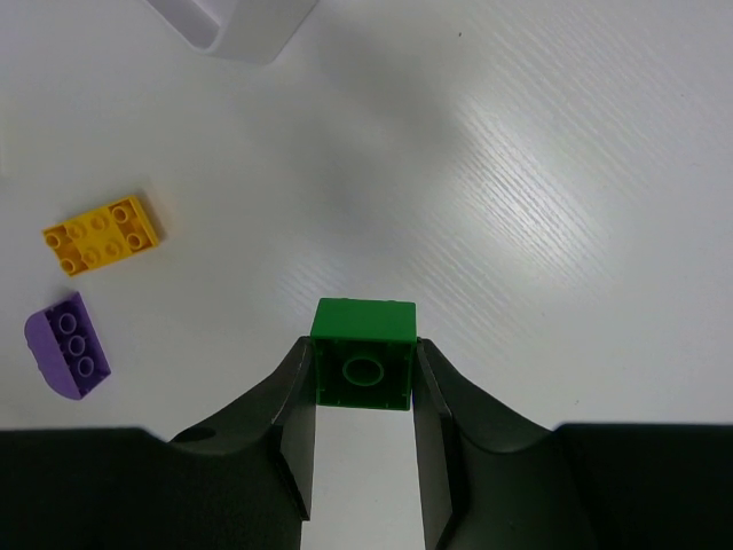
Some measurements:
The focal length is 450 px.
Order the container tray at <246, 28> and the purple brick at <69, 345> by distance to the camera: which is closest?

container tray

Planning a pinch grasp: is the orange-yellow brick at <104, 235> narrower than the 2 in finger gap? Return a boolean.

true

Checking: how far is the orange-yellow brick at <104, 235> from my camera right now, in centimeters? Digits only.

25.8

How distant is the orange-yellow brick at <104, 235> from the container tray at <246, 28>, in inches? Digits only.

6.0

